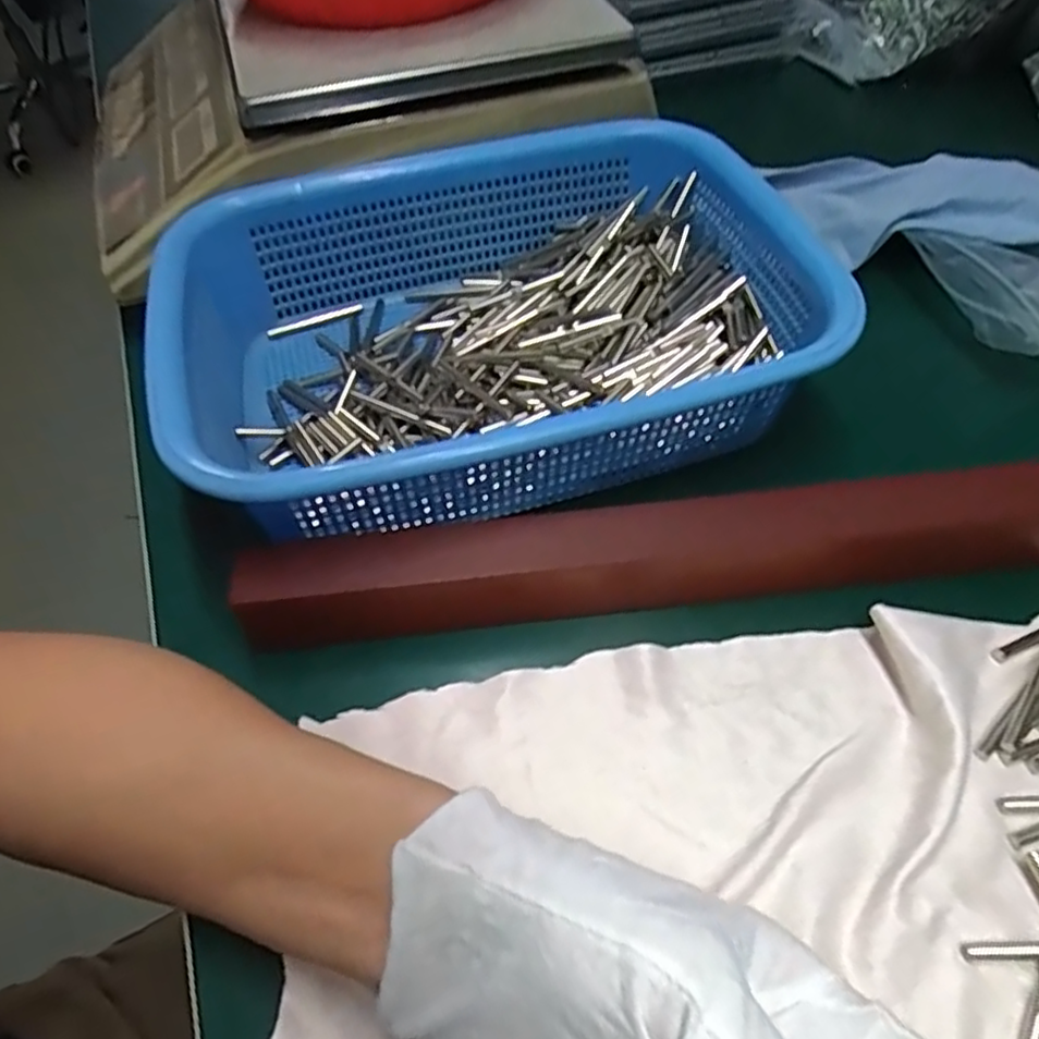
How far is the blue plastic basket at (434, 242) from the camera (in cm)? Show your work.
Opposite edges: (145, 403), (848, 273)
Actual span: about 34.1 cm
Span in the image = sqrt((848 - 145)^2 + (403 - 273)^2) = 715 px
Focal length: about 720 px
Depth = focal length * actual span / span in the image = 720 * 34.1 / 715 = 34.3 cm
